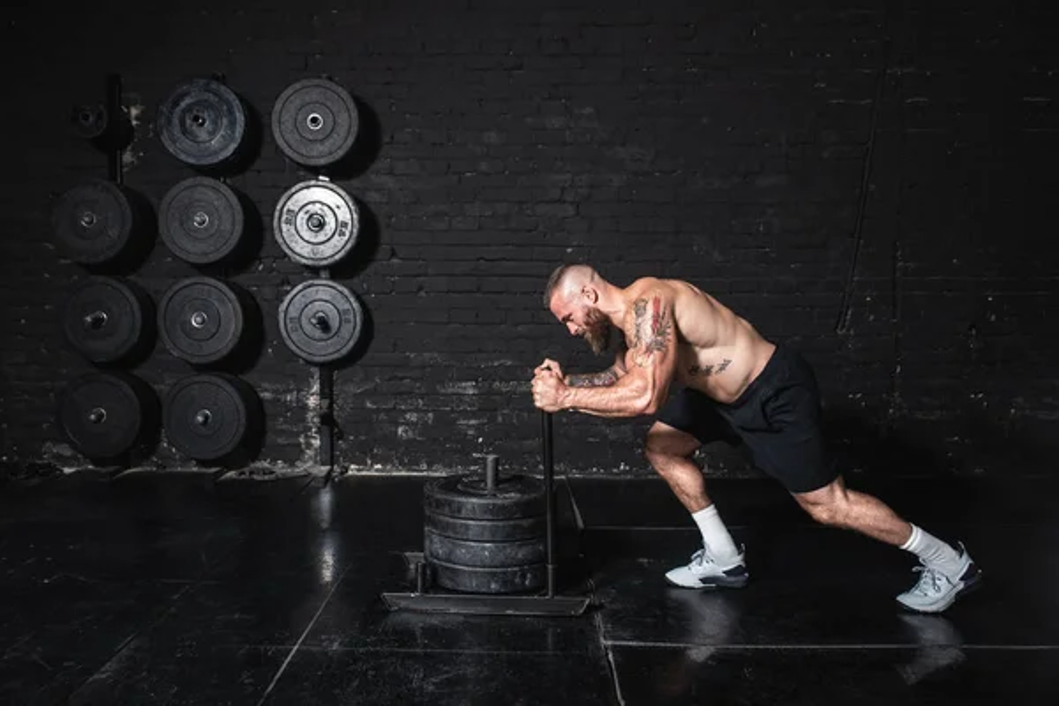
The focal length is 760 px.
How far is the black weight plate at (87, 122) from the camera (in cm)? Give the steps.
Opposite edges: (70, 120), (108, 120)
True size ≈ 21.0 cm
Apparent size = 108 - 70 = 38 px
Distance = focal length * true size / apparent size = 760 * 21.0 / 38 = 420.0 cm
